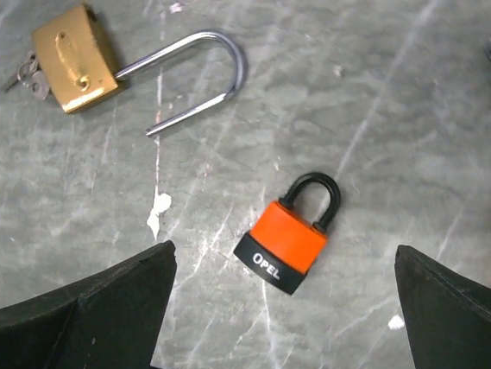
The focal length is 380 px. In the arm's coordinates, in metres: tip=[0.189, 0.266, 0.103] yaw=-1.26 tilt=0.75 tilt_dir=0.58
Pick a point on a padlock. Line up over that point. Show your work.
Padlock: at (279, 248)
Where the gripper would land: (322, 216)
Offset right in the image: about -0.024 m
Offset up in the image: about -0.018 m
Image right, in the arm's axes = (cos(yaw), sin(yaw)) = (cos(-1.26), sin(-1.26)) = (0.306, -0.952)
Image up, in the arm's axes = (-sin(yaw), cos(yaw)) = (0.952, 0.306)
Move = offset right * image right + offset up * image up = -0.024 * (0.306, -0.952) + (-0.018) * (0.952, 0.306) = (-0.024, 0.017) m
Target = tip + move = (0.189, 0.266) + (-0.024, 0.017) = (0.165, 0.283) m
Distance to move = sqrt((-0.024)^2 + 0.017^2) = 0.029 m
Lined up to begin with (within 0.02 m)? 0.029 >= 0.02, so no
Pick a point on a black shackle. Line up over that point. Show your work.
Black shackle: at (312, 177)
Where the gripper would land: (322, 216)
Offset right in the image: about -0.006 m
Offset up in the image: about 0.024 m
Image right, in the arm's axes = (cos(yaw), sin(yaw)) = (cos(-1.26), sin(-1.26)) = (0.306, -0.952)
Image up, in the arm's axes = (-sin(yaw), cos(yaw)) = (0.952, 0.306)
Move = offset right * image right + offset up * image up = -0.006 * (0.306, -0.952) + 0.024 * (0.952, 0.306) = (0.021, 0.013) m
Target = tip + move = (0.189, 0.266) + (0.021, 0.013) = (0.210, 0.279) m
Distance to move = sqrt(0.021^2 + 0.013^2) = 0.025 m
Lined up to begin with (within 0.02 m)? 0.025 >= 0.02, so no
